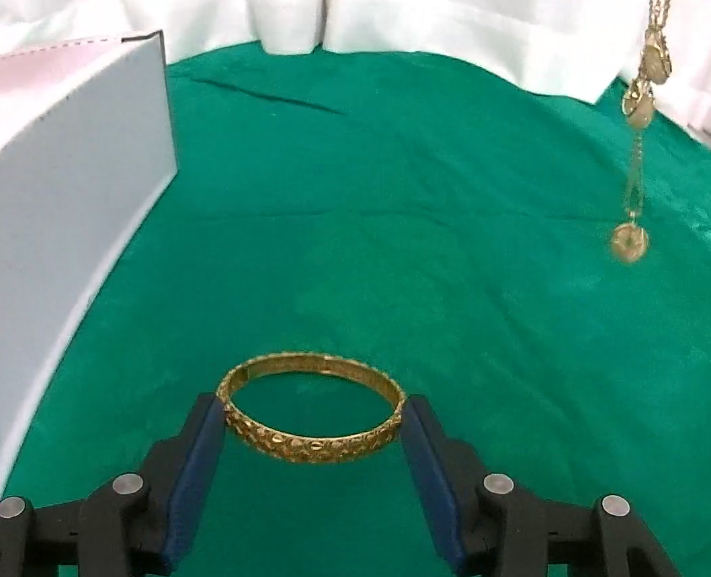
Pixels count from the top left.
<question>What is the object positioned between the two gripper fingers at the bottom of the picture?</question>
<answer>A gold-coloured bangle.</answer>
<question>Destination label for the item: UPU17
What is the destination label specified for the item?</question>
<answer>UPU17</answer>
<question>Tell me how far it is between the point at pixel <449, 269> and the point at <351, 295>. Measure in centimetres.</question>
<answer>Roughly 5.6 centimetres</answer>
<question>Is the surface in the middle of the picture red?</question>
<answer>No, the surface is green.</answer>
<question>What's the depth to the point at pixel <449, 269>? Measure in centimetres.</question>
<answer>Roughly 21.4 centimetres</answer>
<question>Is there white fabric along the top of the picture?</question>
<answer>Yes, there is.</answer>
